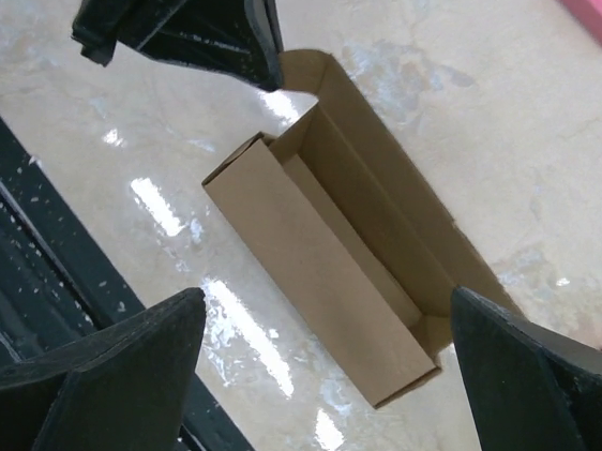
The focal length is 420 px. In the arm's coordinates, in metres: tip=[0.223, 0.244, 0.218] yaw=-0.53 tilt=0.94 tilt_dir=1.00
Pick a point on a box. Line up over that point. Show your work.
Box: at (327, 201)
Where the gripper would land: (318, 284)
Error right in the picture: about 0.009 m
Error up in the picture: about 0.064 m
Picture right, in the arm's axes = (cos(yaw), sin(yaw)) = (cos(-0.53), sin(-0.53)) = (0.863, -0.506)
Picture up, in the arm's axes = (-sin(yaw), cos(yaw)) = (0.506, 0.863)
Move = error right * picture right + error up * picture up = 0.009 * (0.863, -0.506) + 0.064 * (0.506, 0.863) = (0.040, 0.051) m
Goal = tip + move = (0.223, 0.244) + (0.040, 0.051) = (0.263, 0.295) m
Length of the move = sqrt(0.040^2 + 0.051^2) = 0.065 m
Lined up before the move (within 0.02 m)? 0.065 >= 0.02, so no
